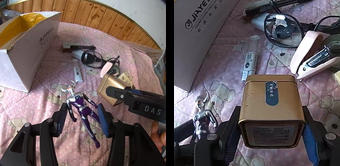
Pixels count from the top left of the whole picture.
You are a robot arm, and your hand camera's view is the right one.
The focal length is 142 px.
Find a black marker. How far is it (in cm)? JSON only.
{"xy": [282, 4], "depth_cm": 23.3}
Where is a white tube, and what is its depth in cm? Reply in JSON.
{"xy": [250, 57], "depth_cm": 21.4}
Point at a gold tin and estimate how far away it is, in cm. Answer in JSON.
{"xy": [272, 98], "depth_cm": 10.4}
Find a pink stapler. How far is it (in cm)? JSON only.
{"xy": [308, 57], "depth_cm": 16.3}
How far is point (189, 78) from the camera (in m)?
0.234
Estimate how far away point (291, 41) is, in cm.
21.4
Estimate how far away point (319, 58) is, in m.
0.156
